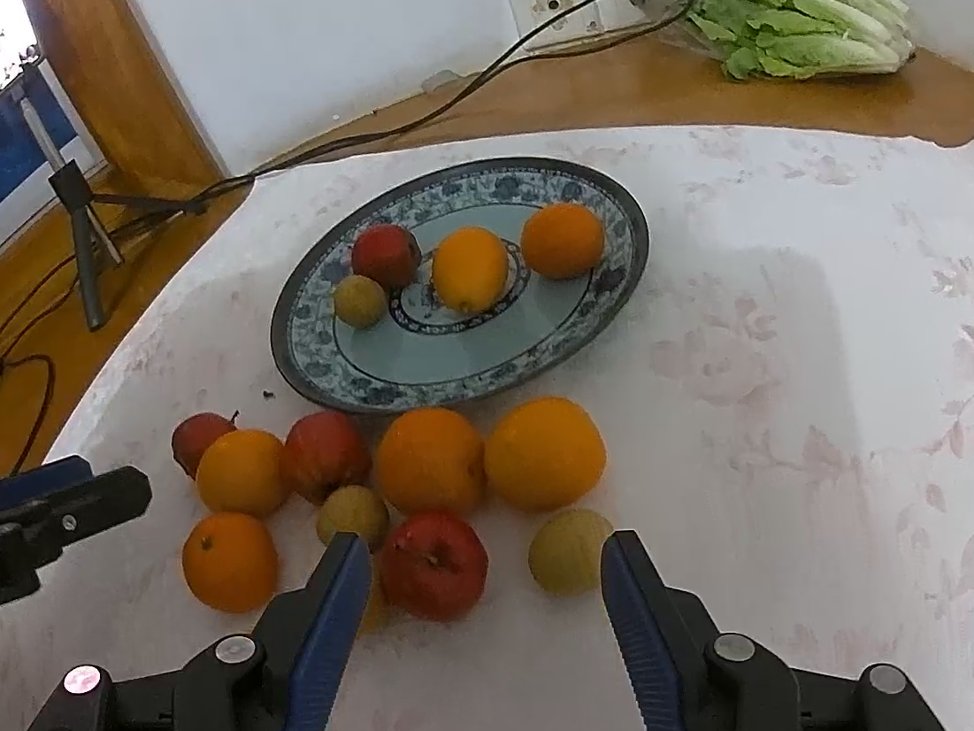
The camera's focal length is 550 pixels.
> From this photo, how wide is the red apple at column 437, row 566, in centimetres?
3.0 centimetres.
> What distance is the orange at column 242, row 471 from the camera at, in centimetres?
17.8 centimetres.
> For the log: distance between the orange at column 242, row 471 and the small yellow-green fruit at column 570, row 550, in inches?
4.6 inches.
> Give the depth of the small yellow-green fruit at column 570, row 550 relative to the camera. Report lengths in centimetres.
14.1 centimetres.
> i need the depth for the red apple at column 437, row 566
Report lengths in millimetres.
139 millimetres.
